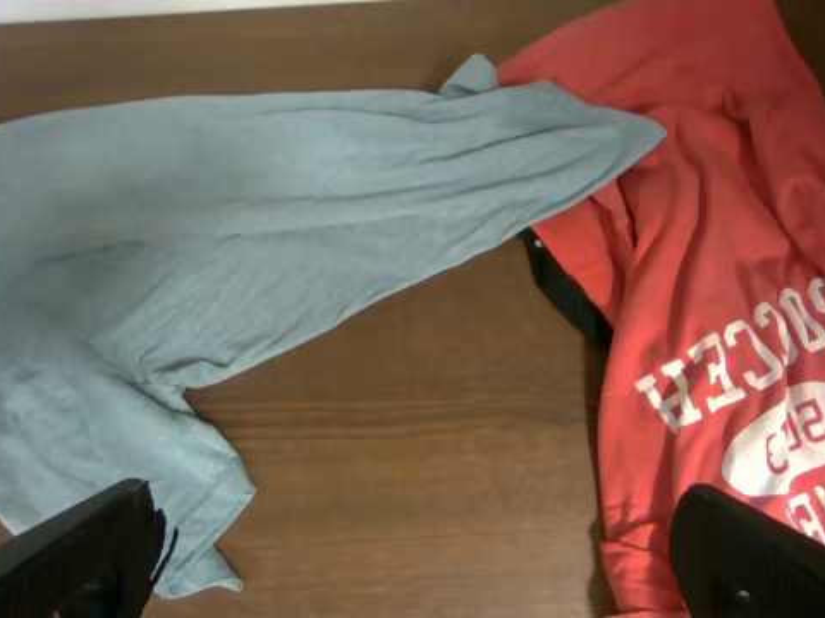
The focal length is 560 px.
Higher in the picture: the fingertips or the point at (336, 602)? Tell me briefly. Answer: In the picture, the fingertips appear higher than the point at (336, 602).
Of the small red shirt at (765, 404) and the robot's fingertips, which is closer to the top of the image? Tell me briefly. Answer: The small red shirt at (765, 404) is closer to the top edge than the robot's fingertips.
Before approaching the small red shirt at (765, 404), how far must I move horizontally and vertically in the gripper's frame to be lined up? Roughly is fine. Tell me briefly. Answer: You'd move 241 mm right and 148 mm down.
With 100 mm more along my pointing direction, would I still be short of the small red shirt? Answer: yes
